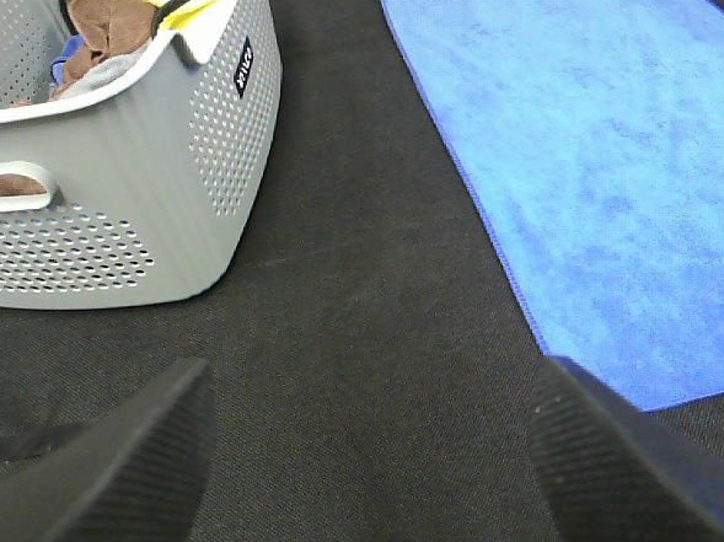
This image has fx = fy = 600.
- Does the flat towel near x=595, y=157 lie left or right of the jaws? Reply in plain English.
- Going by the photo, right.
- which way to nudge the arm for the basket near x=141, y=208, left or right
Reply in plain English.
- My answer: left.
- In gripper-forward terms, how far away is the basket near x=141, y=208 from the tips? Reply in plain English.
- 25.7 centimeters forward.
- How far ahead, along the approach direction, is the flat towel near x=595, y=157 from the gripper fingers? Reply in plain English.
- The flat towel near x=595, y=157: 39.8 centimeters.
